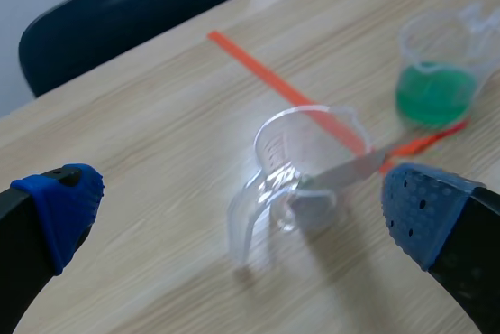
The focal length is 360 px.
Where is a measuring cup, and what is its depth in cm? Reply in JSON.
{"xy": [449, 47], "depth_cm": 38.3}
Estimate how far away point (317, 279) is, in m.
0.317
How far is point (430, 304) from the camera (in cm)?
28.8
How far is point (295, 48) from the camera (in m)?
0.510
